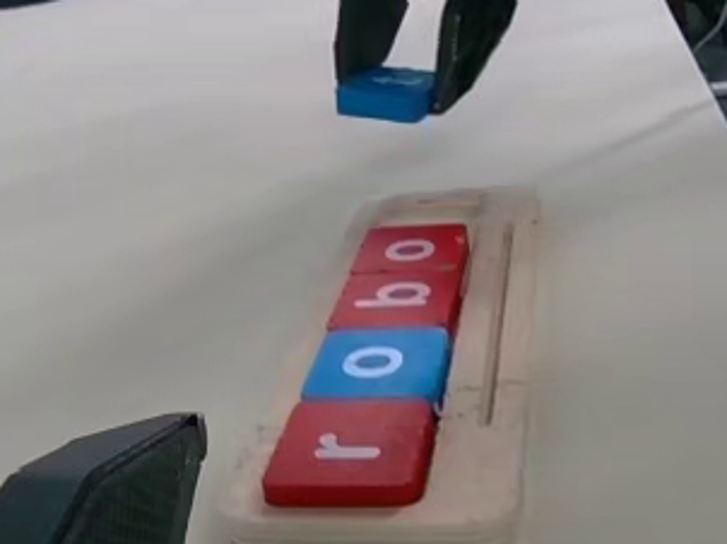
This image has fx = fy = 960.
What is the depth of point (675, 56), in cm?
45.6
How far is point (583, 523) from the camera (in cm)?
19.5
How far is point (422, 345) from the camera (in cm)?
22.2
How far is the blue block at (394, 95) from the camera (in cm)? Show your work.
Real size ≈ 3.5 cm
Edges: (335, 95), (432, 95)
Size in pixels = 432 - 335 = 97 px
Distance from the camera = focal length × real size / size in pixels = 960 × 3.5 / 97 = 34.6 cm
